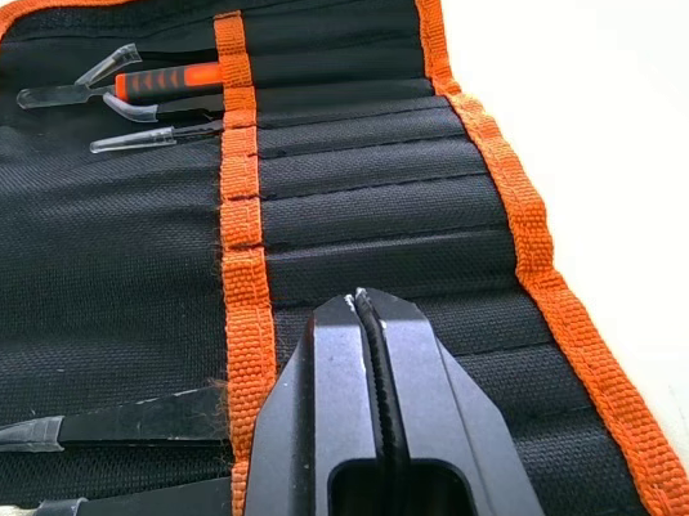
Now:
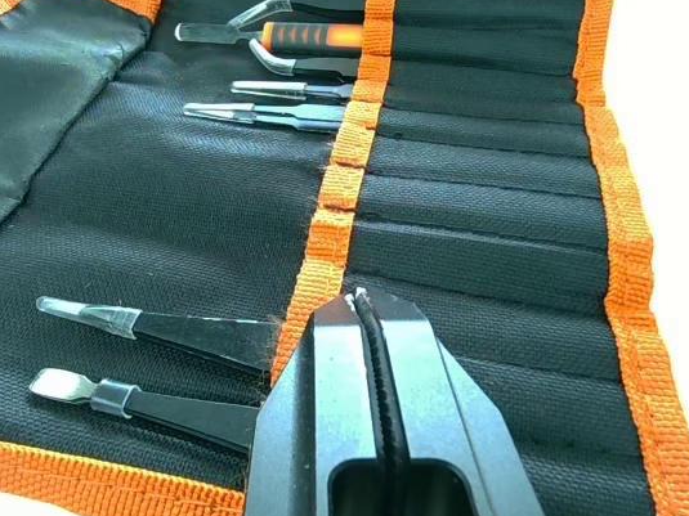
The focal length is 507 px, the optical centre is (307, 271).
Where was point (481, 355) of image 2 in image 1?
hidden
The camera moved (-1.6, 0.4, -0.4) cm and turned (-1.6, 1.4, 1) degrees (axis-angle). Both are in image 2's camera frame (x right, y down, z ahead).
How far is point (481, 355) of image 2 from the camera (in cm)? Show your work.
Same point in image 1: hidden, so can't triangulate
Depth ≈ 10.4 cm
